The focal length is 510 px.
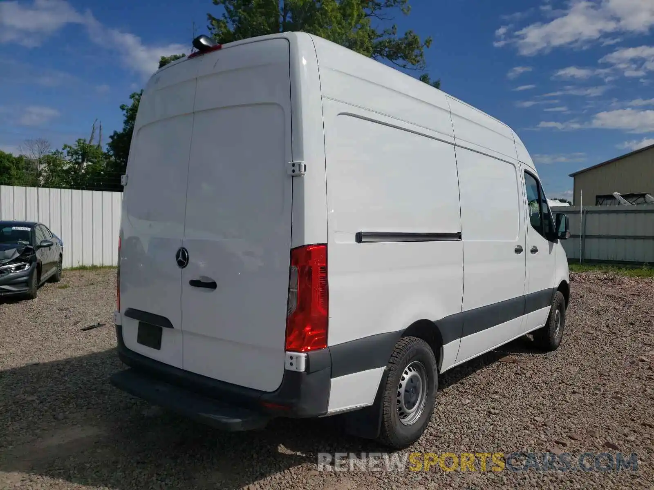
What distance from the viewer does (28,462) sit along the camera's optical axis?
345cm

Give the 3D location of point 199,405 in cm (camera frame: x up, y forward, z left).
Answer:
(-99, 317, 79)

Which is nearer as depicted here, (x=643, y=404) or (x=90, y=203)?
(x=643, y=404)

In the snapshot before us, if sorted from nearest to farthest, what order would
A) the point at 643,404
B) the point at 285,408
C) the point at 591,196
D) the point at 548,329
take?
the point at 285,408, the point at 643,404, the point at 548,329, the point at 591,196

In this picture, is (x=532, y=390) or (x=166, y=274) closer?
(x=166, y=274)

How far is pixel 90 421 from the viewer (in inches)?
163

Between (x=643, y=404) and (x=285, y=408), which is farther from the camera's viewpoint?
(x=643, y=404)

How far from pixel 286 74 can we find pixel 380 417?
2244mm

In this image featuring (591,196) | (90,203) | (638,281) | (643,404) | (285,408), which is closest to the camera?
(285,408)

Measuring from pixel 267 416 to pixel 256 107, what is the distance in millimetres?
1850

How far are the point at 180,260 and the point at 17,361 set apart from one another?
3603mm

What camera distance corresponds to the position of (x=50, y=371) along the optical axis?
5363 mm

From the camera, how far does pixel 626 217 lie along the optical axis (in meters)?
16.4

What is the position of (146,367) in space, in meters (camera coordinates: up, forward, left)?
(-0.87, 3.66, 1.29)

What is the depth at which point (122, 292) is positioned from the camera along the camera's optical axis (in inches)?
154

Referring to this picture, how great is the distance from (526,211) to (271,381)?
3758 millimetres

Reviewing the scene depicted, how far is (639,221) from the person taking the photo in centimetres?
1620

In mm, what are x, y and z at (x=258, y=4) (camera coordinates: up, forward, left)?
(9915, 21094, 2834)

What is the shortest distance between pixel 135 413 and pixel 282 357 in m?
2.11

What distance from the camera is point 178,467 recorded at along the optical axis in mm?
3391

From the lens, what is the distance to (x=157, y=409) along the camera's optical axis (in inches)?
174

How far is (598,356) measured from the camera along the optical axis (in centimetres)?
637

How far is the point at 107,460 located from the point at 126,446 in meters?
0.23
